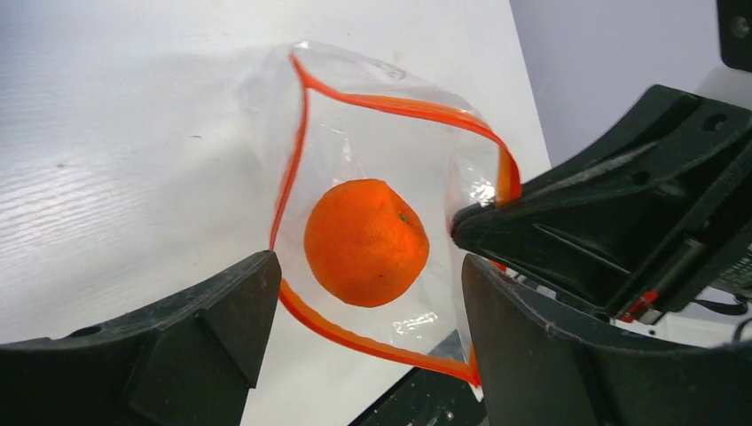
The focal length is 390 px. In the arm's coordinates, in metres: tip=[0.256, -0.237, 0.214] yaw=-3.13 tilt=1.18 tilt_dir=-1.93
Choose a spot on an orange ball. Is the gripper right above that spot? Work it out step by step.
Orange ball: pixel (374, 246)
Where the gripper would land: (321, 262)
Gap right in the image ≈ 0.017 m
Gap up in the image ≈ 0.007 m
Image right, in the arm's axes = (cos(yaw), sin(yaw)) = (cos(-3.13), sin(-3.13)) = (-1.000, -0.012)
Image up, in the arm's axes = (-sin(yaw), cos(yaw)) = (0.012, -1.000)
Move = gap right × image right + gap up × image up = 0.017 × (-1.000, -0.012) + 0.007 × (0.012, -1.000) = (-0.017, -0.007) m
New position = tip + move = (0.256, -0.237) + (-0.017, -0.007) = (0.239, -0.244) m
Length of the move = √((-0.017)² + (-0.007)²) = 0.018 m
Lined up (within 0.02 m)? 0.018 < 0.02, so yes
